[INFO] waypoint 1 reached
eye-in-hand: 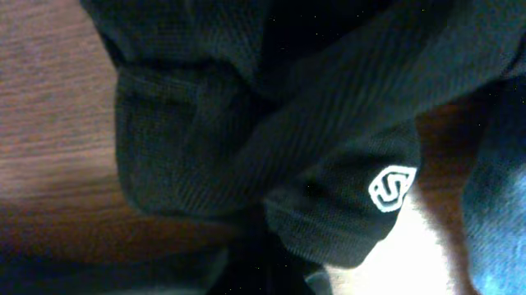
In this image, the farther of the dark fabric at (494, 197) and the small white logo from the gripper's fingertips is the dark fabric.
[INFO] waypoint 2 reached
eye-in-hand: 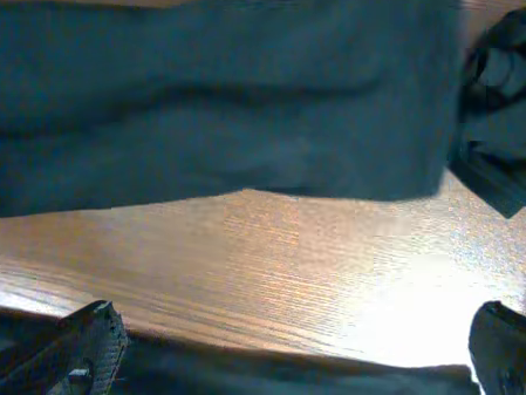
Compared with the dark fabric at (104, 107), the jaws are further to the right in the image.
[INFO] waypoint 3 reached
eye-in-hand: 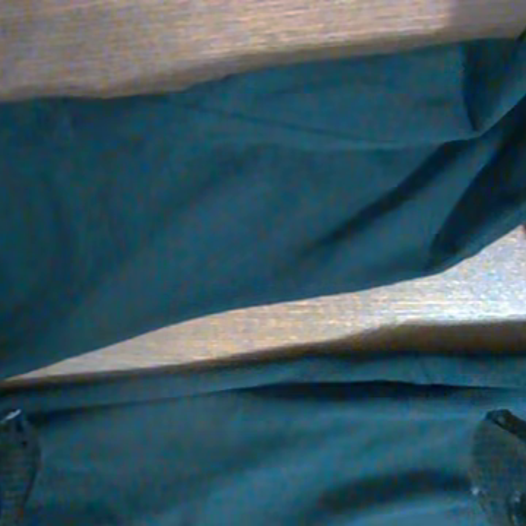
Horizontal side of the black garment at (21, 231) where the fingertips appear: right
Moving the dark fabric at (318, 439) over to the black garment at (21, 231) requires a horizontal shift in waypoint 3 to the left.
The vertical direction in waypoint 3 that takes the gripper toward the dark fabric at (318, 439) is down.
